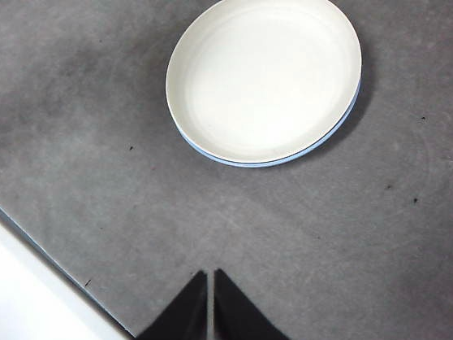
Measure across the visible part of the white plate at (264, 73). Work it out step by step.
Actual size ≈ 19.8 cm
Edges: (166, 82), (359, 82)
Size in pixels = 359 − 166 = 193 px
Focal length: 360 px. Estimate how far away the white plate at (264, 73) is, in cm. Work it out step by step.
Distance from the camera = focal length × actual size ÷ size in pixels = 360 × 19.8 ÷ 193 = 36.9 cm
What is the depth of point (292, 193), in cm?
36.0
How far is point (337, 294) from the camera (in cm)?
31.9
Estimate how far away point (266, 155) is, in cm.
36.8
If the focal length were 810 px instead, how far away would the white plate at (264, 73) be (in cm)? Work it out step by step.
Distance from the camera = focal length × actual size ÷ size in pixels = 810 × 19.8 ÷ 193 = 83.1 cm
